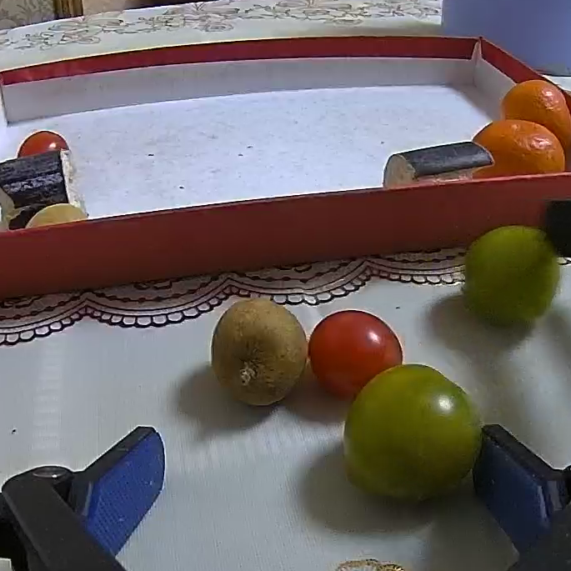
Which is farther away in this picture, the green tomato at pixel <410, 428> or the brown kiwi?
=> the brown kiwi
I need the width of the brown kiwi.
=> 1.1 in
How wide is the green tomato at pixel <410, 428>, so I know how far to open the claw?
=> 1.3 in
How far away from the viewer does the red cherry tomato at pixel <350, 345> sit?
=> 6.8 in
